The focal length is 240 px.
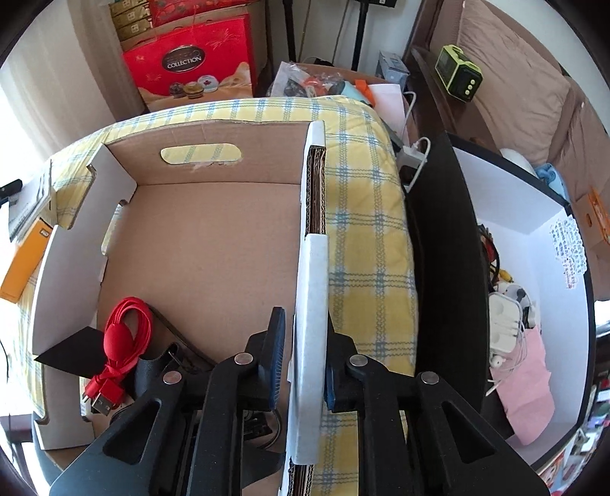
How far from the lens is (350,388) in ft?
0.218

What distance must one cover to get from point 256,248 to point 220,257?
2.6cm

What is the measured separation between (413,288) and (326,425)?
112 mm

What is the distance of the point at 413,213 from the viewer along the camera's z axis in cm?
22.9

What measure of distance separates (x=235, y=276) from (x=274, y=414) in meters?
0.094

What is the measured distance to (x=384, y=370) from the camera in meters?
0.069

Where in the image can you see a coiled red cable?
[126,336]

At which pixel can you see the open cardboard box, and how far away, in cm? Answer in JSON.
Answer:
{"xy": [214, 248], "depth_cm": 16.1}

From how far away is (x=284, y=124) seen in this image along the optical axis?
0.443ft

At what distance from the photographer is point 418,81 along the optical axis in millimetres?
453

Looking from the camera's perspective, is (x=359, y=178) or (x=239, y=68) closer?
(x=359, y=178)

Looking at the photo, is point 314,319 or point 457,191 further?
point 457,191

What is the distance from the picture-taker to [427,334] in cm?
17.2

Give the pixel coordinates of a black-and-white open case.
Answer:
(534,267)

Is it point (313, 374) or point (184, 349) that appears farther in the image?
point (184, 349)

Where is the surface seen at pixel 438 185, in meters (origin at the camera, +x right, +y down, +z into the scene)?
(0.133, -0.065, 0.190)

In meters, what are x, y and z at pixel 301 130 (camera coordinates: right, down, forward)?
(0.001, -0.080, 0.138)

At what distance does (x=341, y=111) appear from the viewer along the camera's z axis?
0.219m

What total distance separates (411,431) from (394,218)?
15.2 centimetres

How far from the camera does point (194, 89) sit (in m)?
0.458
